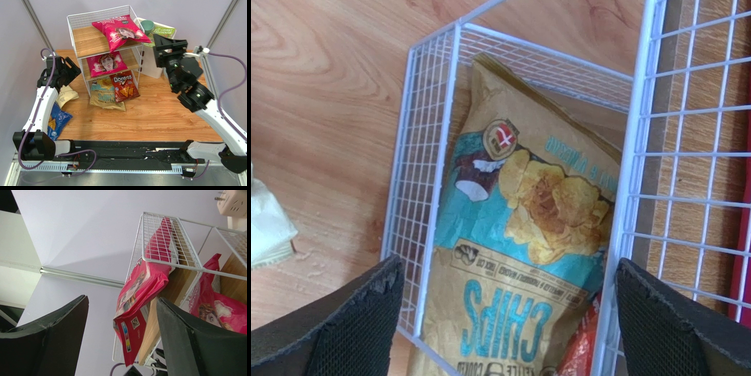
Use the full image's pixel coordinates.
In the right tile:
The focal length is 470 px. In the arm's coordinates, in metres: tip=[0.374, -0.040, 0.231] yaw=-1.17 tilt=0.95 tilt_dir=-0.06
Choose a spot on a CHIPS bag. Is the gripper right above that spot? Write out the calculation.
CHIPS bag: at (520, 259)
Spot straight below the gripper: (346, 218)
Offset right in the image ≈ 0.126 m
Offset up in the image ≈ -0.034 m
Image right, in the arm's axes = (cos(yaw), sin(yaw)) = (cos(-1.17), sin(-1.17)) = (0.390, -0.921)
Image up, in the arm's axes = (-sin(yaw), cos(yaw)) = (0.921, 0.390)
Move = offset right × image right + offset up × image up = 0.126 × (0.390, -0.921) + (-0.034) × (0.921, 0.390) = (0.018, -0.129) m
New position = tip + move = (0.374, -0.040) + (0.018, -0.129) = (0.392, -0.169) m
Length of the move = √(0.018² + (-0.129)²) = 0.130 m
Lined up (within 0.02 m)? 0.130 ≥ 0.02, so no
